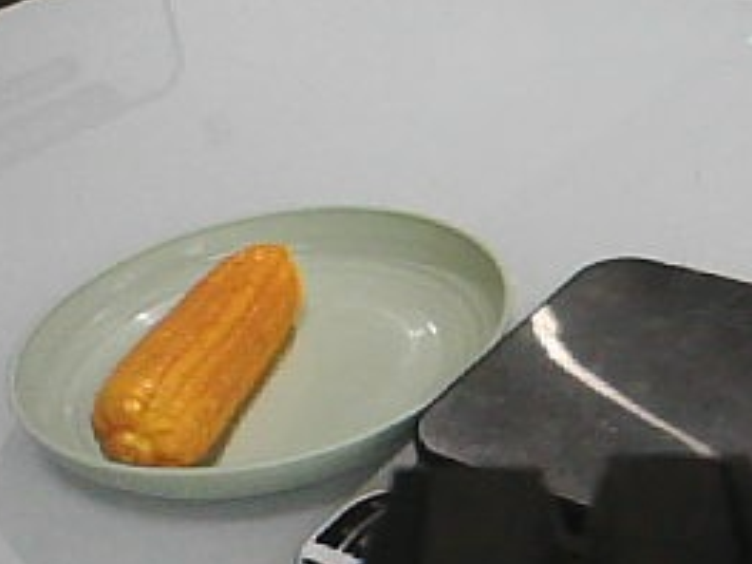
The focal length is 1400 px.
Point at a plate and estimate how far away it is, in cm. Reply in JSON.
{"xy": [400, 289], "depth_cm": 61.3}
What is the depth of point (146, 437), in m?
0.488
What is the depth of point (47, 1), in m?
1.092
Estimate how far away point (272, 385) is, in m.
0.556
